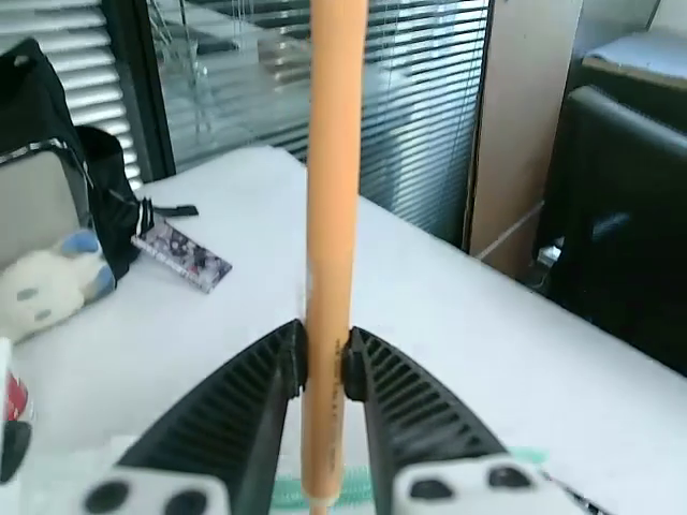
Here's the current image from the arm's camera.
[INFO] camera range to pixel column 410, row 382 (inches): 4.3
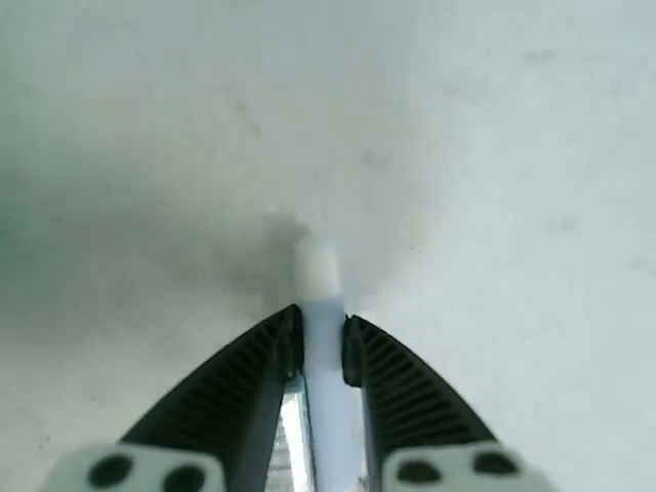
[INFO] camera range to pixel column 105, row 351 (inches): 5.4
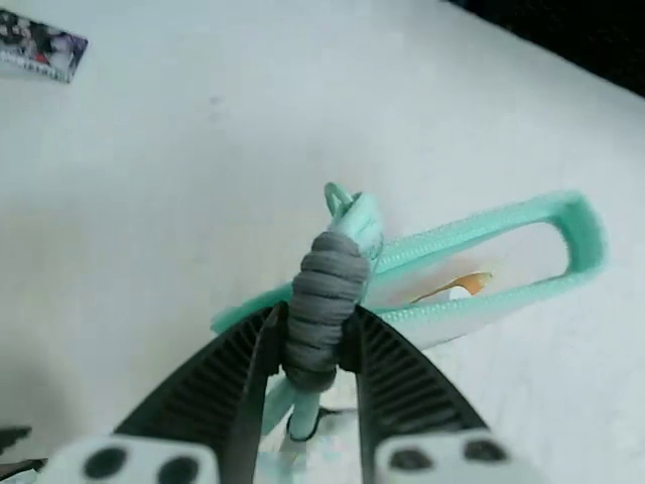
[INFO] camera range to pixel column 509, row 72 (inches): 16.4
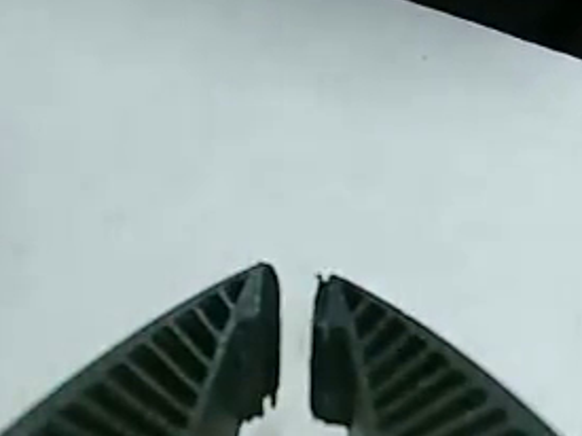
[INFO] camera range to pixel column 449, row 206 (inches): 15.7
